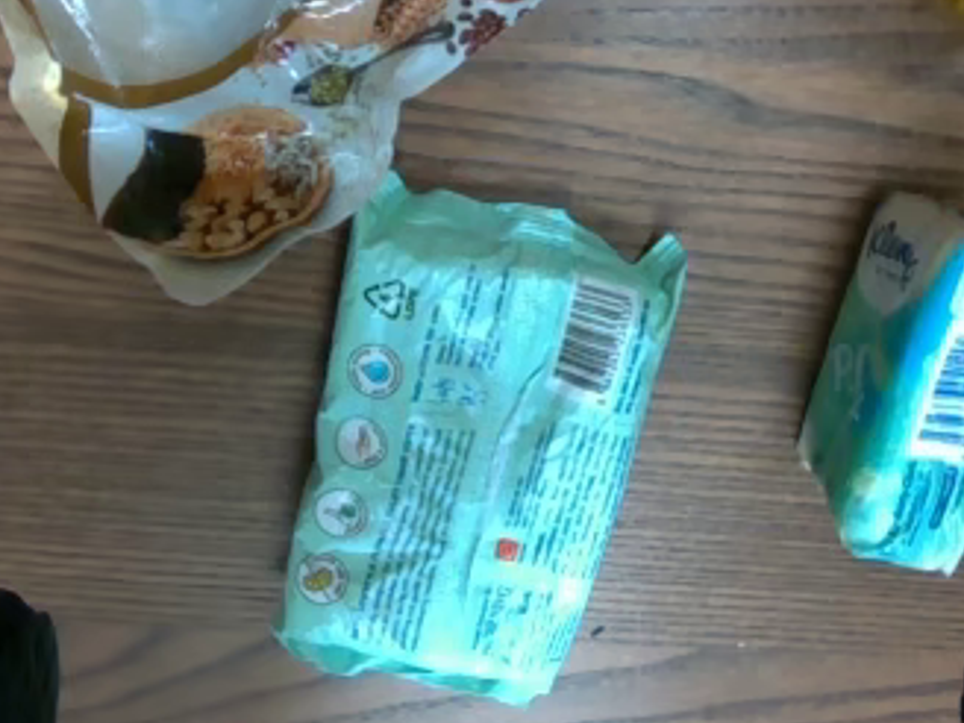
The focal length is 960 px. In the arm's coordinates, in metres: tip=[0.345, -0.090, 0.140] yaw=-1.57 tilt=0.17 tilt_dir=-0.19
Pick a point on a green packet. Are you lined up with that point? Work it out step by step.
Green packet: at (504, 324)
Spot straight below the gripper: (481, 301)
Error right in the picture ≈ 0.005 m
Error up in the picture ≈ -0.005 m
Picture right, in the arm's axes = (cos(yaw), sin(yaw)) = (cos(-1.57), sin(-1.57)) = (0.001, -1.000)
Picture up, in the arm's axes = (-sin(yaw), cos(yaw)) = (1.000, 0.001)
Move = error right · picture right + error up · picture up = 0.005 · (0.001, -1.000) + (-0.005) · (1.000, 0.001) = (-0.005, -0.005) m
Target = tip + move = (0.345, -0.090) + (-0.005, -0.005) = (0.340, -0.095) m
Length of the move = √((-0.005)² + (-0.005)²) = 0.007 m
Lined up (within 0.02 m)? 0.007 < 0.02, so yes
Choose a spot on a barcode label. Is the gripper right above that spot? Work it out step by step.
Barcode label: at (601, 321)
Spot straight below the gripper: (481, 301)
Error right in the picture ≈ 0.027 m
Error up in the picture ≈ -0.005 m
Picture right, in the arm's axes = (cos(yaw), sin(yaw)) = (cos(-1.57), sin(-1.57)) = (0.001, -1.000)
Picture up, in the arm's axes = (-sin(yaw), cos(yaw)) = (1.000, 0.001)
Move = error right · picture right + error up · picture up = 0.027 · (0.001, -1.000) + (-0.005) · (1.000, 0.001) = (-0.005, -0.027) m
Target = tip + move = (0.345, -0.090) + (-0.005, -0.027) = (0.340, -0.117) m
Length of the move = √((-0.005)² + (-0.027)²) = 0.027 m
Lined up (within 0.02 m)? 0.027 ≥ 0.02, so no
